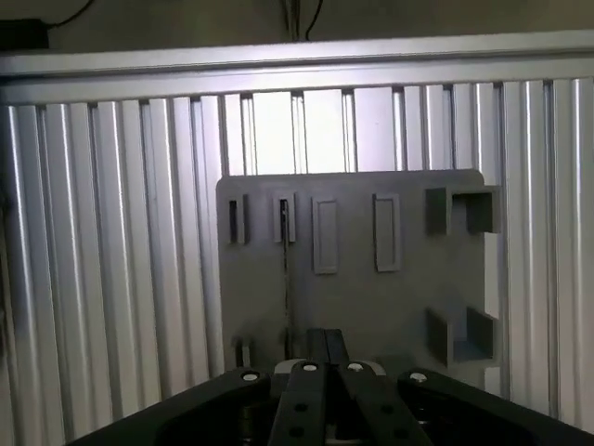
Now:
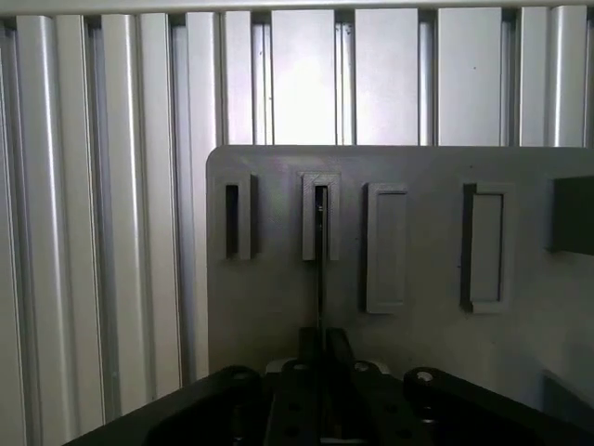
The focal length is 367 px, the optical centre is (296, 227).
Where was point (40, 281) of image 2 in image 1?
[115, 263]
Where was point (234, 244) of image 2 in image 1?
[234, 235]
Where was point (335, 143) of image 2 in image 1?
[294, 172]
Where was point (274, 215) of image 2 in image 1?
[258, 217]
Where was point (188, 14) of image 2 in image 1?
[202, 98]
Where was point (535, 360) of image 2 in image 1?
[420, 301]
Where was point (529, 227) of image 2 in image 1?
[413, 219]
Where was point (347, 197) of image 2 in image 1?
[301, 205]
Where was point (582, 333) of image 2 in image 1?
[448, 283]
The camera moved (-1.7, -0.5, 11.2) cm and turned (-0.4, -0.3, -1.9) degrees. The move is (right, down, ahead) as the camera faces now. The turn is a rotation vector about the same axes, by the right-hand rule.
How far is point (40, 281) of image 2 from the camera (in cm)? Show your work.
Same point in image 1: (115, 263)
Lens distortion: small
With the camera's turn undone = (115, 263) rotated by (0.4, 0.3, 1.9) degrees = (116, 254)
Parallax in x = 116 - 40 = 76 px
Pixels from centre = 116 - 296 = -180 px
Depth = (focal length * move right - pixels from centre * move ahead) / parallax = (367 * (-1.7) - (-180) * 11.2) / 76 = (-623.9 - (-2016)) / 76 = 1392.1 / 76 = 18.3 cm
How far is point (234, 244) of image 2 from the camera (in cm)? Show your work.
Same point in image 1: (234, 235)
Lens distortion: small
With the camera's turn undone = (234, 235) rotated by (0.4, 0.3, 1.9) degrees = (236, 230)
Parallax in y = 230 - 244 = -14 px
Pixels from centre = 230 - 227 = 3 px
Depth = (focal length * move down - pixels from centre * move ahead) / parallax = (367 * (-0.5) - 3 * 11.2) / (-14) = (-183.5 - 33.6) / (-14) = -217.1 / (-14) = 15.5 cm
